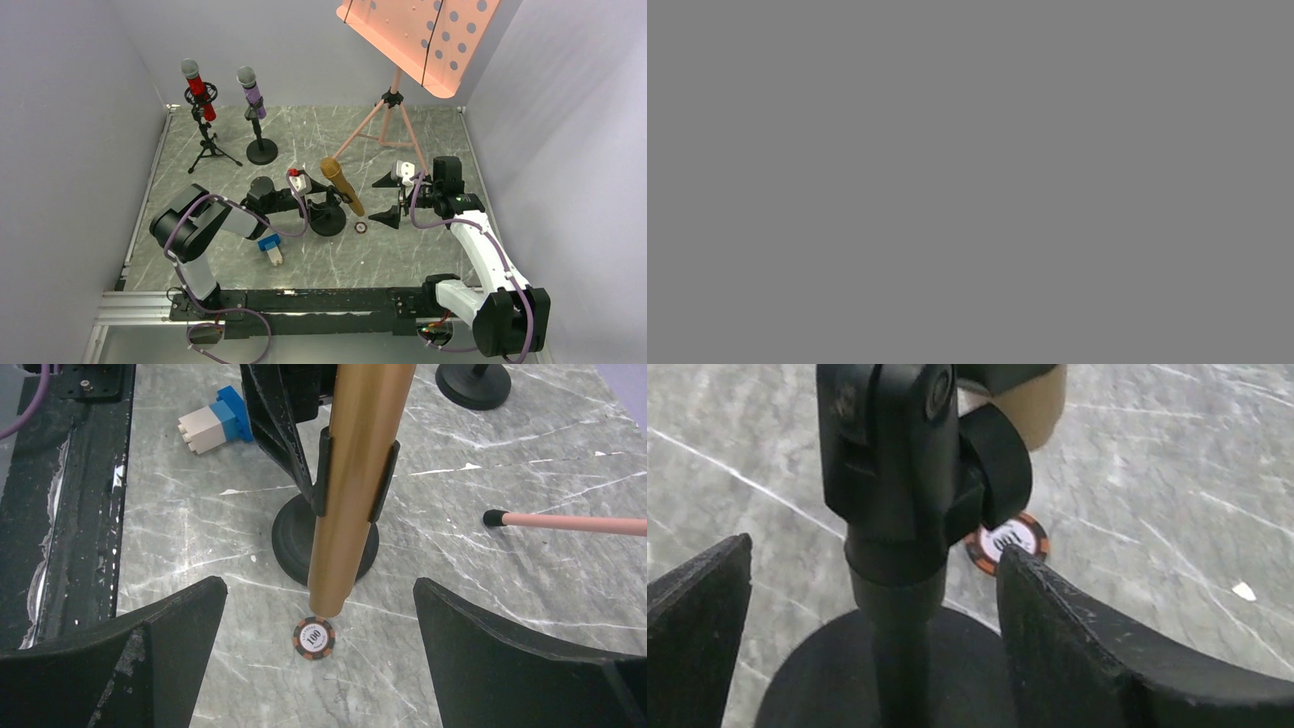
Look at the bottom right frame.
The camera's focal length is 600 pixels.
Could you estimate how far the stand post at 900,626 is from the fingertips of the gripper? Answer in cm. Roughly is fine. 2 centimeters
